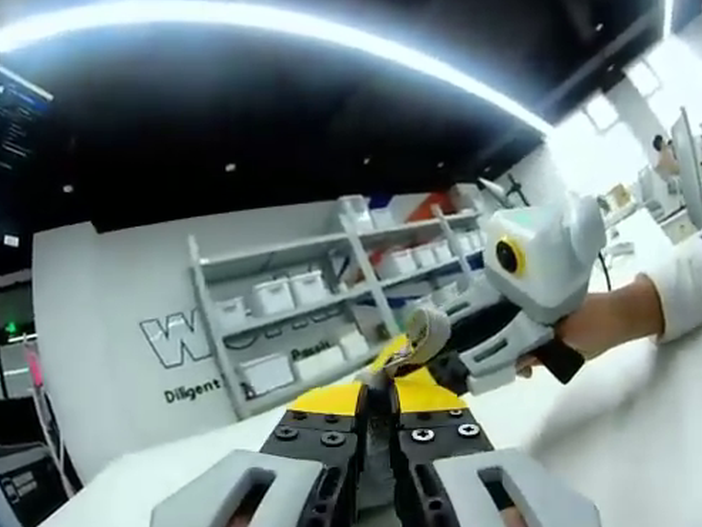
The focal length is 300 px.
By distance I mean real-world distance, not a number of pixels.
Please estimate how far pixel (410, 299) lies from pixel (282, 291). My estimate is 205.3 centimeters.
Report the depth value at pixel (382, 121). Roughly 302.0 centimeters from the viewpoint.
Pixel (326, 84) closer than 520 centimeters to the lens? Yep.
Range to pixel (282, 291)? It's about 234.0 centimeters away.
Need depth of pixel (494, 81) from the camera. 298.2 centimeters or so.
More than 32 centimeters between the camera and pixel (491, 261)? Nope.
